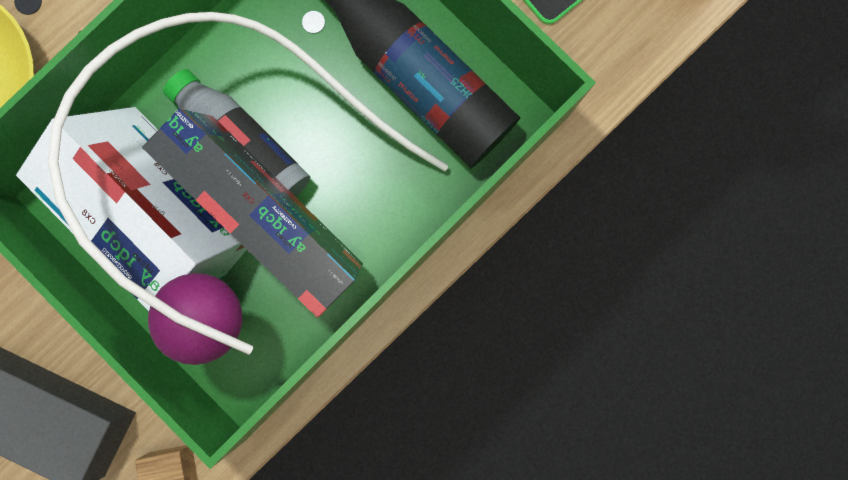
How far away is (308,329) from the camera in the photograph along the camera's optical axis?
0.72 meters

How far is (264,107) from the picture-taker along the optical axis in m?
0.73

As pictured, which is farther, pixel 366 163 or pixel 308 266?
pixel 366 163

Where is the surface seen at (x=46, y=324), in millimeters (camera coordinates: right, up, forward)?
(-329, -74, 722)

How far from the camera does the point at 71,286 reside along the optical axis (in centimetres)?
65.3

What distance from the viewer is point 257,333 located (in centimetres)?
71.9

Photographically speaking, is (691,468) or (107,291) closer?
(107,291)

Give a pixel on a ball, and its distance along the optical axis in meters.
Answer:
(200, 307), 0.576 meters

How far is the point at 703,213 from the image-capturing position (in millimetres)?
1361

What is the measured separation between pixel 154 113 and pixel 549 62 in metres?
0.35

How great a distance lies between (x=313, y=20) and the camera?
73.7 cm

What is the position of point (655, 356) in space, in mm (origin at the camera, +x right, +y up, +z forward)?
(376, -189, 1344)

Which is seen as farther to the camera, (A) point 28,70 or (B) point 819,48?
(B) point 819,48

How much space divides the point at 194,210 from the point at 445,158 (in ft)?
0.72

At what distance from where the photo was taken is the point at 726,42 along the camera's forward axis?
1.38m

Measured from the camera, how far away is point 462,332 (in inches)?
53.00

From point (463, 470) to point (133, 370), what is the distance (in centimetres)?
81.6

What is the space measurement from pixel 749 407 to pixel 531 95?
84.3 cm
